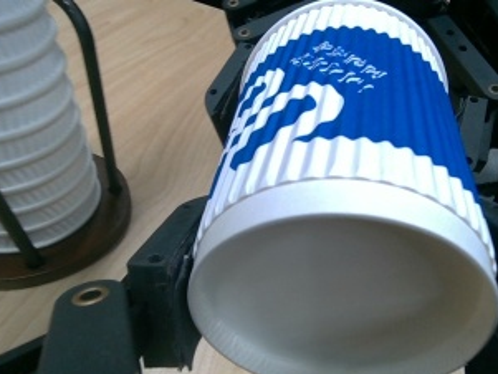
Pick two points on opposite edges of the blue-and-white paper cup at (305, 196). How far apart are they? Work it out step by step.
True size: about 5.1 cm
Edge pixels: (210, 196), (477, 196)
Apparent size = 477 - 210 = 267 px
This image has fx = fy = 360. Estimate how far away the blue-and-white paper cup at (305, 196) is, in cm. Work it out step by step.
Distance from the camera = focal length * true size / apparent size = 360 * 5.1 / 267 = 6.9 cm
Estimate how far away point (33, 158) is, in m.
0.165
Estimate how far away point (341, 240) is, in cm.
6.2
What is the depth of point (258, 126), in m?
0.072
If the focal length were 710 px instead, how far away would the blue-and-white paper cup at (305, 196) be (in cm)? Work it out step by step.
Distance from the camera = focal length * true size / apparent size = 710 * 5.1 / 267 = 13.6 cm
